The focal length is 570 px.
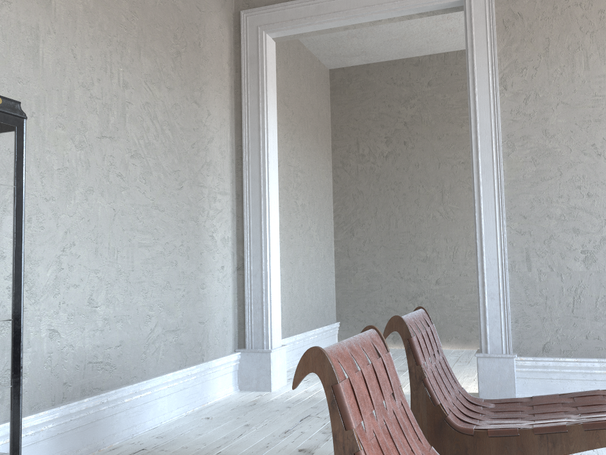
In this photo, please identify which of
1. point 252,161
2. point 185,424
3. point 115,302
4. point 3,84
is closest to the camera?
point 3,84

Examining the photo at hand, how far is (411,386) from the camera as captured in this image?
6.74 feet

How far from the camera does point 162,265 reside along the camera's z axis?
3.58 meters

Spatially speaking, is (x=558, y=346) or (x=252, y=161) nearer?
(x=558, y=346)

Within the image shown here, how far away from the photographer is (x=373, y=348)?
1619 mm

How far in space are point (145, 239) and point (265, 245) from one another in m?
1.14

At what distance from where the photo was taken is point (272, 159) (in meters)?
4.49

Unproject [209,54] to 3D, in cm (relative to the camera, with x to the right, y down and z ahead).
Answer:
(-69, -128, 423)

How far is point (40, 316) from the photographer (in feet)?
8.85

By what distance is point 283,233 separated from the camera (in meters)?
5.32

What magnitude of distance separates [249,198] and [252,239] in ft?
1.05

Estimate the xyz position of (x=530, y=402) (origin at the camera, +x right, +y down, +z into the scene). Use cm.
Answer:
(93, 72, 228)

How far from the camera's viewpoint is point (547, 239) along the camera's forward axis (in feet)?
11.9

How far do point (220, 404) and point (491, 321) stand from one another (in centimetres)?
192

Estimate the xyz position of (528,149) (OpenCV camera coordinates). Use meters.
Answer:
(1.51, -0.52, 3.71)

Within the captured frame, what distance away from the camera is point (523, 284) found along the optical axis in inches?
144

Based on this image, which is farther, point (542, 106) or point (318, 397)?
point (318, 397)

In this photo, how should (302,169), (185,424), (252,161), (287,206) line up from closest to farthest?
(185,424) < (252,161) < (287,206) < (302,169)

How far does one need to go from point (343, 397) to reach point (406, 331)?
2.82ft

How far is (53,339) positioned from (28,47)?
1.37 meters

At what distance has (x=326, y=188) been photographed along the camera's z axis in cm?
651

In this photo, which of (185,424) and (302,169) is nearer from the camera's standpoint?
(185,424)

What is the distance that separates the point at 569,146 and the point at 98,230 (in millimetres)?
2924
